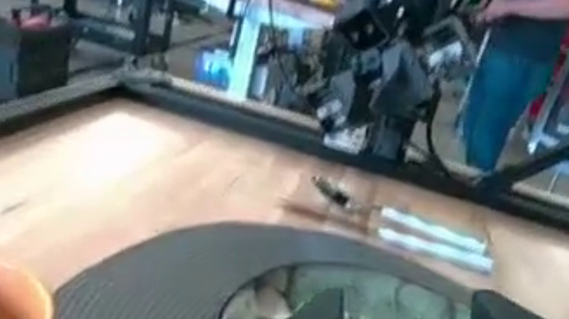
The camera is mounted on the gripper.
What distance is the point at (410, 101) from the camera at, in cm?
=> 54.0 centimeters
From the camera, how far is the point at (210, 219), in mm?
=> 517 millimeters
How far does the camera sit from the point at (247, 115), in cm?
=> 79.8 centimeters
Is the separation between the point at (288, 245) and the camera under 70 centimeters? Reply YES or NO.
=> YES
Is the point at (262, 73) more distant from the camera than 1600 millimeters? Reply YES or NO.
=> YES
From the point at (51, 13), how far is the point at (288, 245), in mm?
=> 3205 millimeters
